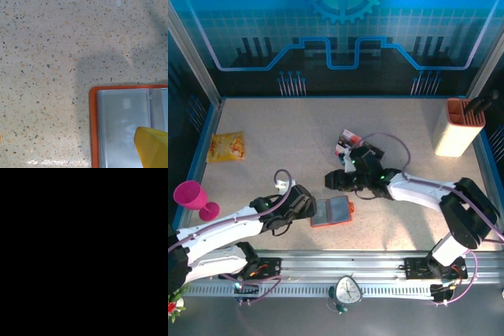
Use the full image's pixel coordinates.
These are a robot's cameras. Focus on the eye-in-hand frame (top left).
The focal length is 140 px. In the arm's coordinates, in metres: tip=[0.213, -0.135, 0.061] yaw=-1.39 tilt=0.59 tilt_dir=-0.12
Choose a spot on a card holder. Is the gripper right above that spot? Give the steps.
Card holder: pixel (127, 122)
Spot straight below the gripper: (57, 120)
Gap right in the picture ≈ 0.075 m
Gap up in the picture ≈ -0.002 m
Picture right, in the arm's axes = (cos(yaw), sin(yaw)) = (cos(-1.39), sin(-1.39)) = (0.180, -0.984)
Picture up, in the arm's axes = (-sin(yaw), cos(yaw)) = (0.984, 0.180)
Move = gap right × picture right + gap up × picture up = 0.075 × (0.180, -0.984) + (-0.002) × (0.984, 0.180) = (0.012, -0.074) m
New position = tip + move = (0.213, -0.135) + (0.012, -0.074) = (0.225, -0.209) m
Distance to move = √(0.012² + (-0.074)²) = 0.075 m
Lined up (within 0.02 m)? 0.075 ≥ 0.02, so no
